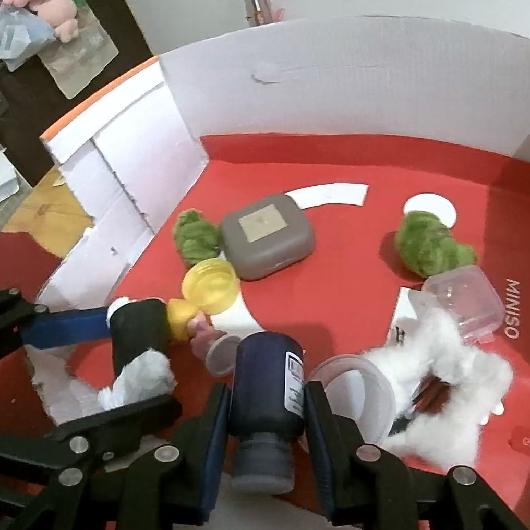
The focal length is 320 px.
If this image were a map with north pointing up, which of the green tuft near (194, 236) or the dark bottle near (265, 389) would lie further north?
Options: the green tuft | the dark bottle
the green tuft
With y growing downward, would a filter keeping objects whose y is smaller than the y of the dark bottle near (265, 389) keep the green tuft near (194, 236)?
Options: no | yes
yes
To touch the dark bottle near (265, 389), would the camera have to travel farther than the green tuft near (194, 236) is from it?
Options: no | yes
no
